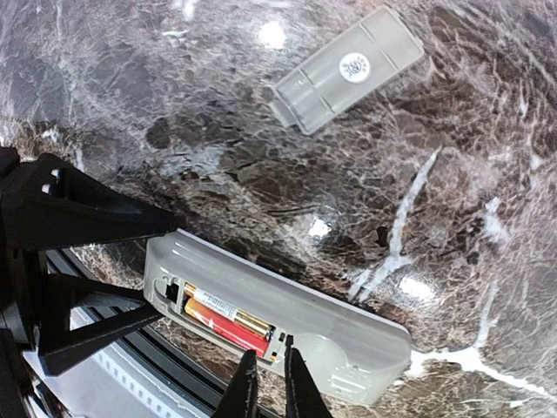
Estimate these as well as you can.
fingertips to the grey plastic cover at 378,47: 117 mm
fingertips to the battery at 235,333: 37 mm
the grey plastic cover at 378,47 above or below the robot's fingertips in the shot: above
